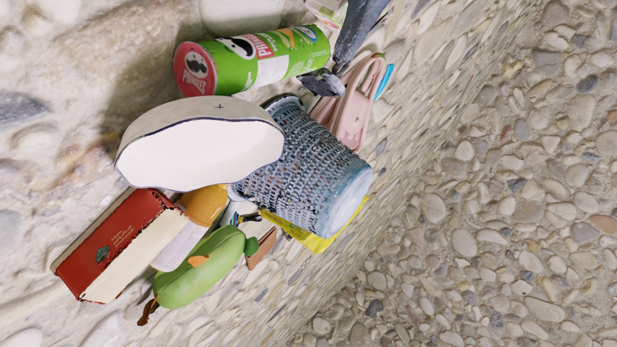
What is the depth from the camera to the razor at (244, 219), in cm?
96.1
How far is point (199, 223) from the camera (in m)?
0.67
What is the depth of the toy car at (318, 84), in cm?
72.1
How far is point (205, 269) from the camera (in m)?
0.77
